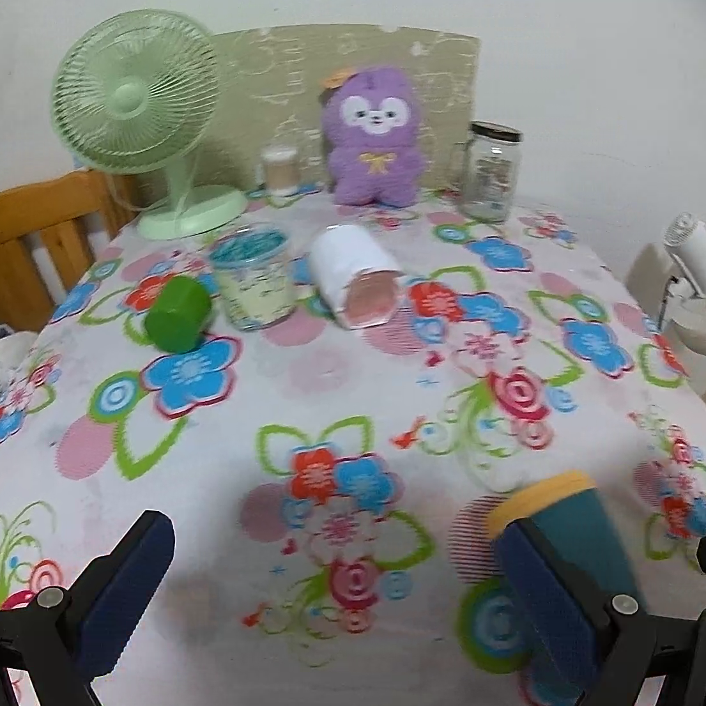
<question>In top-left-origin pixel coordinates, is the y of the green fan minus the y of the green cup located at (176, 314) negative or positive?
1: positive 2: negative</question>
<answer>2</answer>
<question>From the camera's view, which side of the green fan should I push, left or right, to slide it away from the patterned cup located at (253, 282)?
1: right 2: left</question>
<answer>1</answer>
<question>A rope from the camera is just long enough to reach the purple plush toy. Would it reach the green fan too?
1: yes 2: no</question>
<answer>1</answer>
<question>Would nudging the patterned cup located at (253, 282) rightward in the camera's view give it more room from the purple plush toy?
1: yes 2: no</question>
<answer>2</answer>
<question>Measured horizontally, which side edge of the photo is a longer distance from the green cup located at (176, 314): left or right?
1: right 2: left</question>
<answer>1</answer>
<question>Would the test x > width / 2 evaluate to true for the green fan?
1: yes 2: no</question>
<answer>2</answer>
